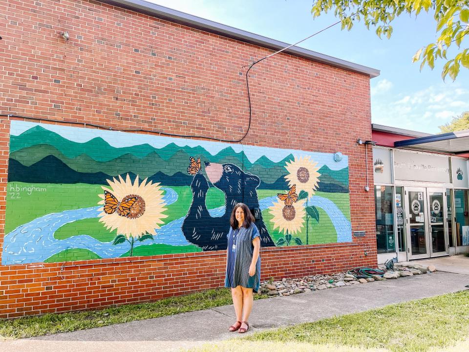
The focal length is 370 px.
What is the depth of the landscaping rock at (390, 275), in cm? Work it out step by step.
Endpoints: (383, 275), (399, 274)
Physical span ≈ 38.2 cm
Apparent span = √((399 − 383)² + (275 − 274)²) = 16 px
Depth = focal length × physical span ÷ apparent span = 370 × 38.2 ÷ 16 = 883.4 cm
